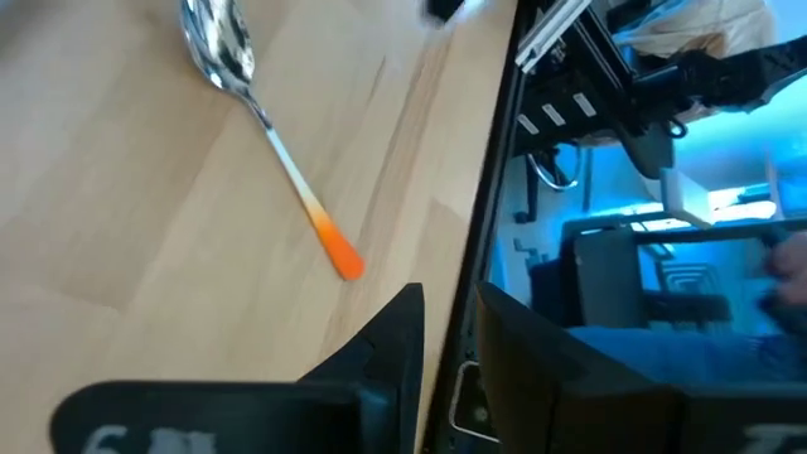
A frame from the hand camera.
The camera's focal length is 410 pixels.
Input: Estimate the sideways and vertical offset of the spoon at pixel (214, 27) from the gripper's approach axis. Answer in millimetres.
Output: 107 to the left, 82 up
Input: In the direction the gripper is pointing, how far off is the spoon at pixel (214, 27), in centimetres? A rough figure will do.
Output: 13
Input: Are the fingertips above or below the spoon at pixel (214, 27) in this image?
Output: below
